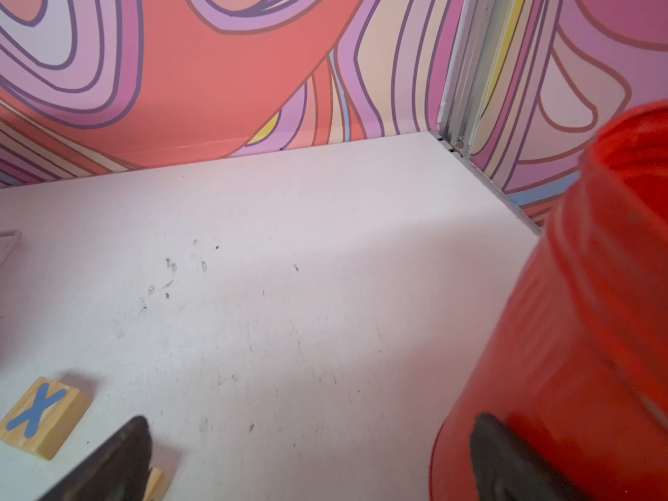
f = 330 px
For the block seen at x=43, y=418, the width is 1.2 in.
